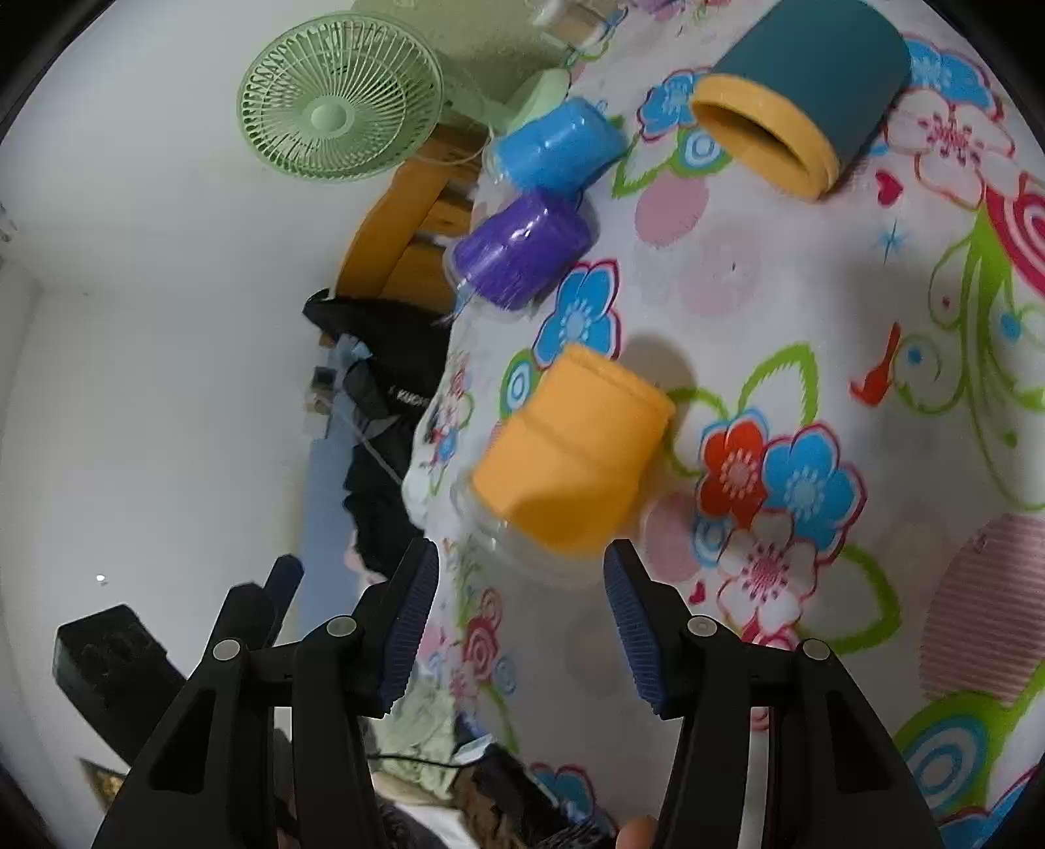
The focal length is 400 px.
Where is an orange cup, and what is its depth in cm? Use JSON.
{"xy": [563, 467], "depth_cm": 14.1}
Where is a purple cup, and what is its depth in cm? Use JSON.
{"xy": [524, 249], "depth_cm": 22.3}
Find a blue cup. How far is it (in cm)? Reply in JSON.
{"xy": [560, 151], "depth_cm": 20.6}
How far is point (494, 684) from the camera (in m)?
0.24
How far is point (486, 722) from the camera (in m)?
0.24
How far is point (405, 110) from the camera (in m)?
0.27
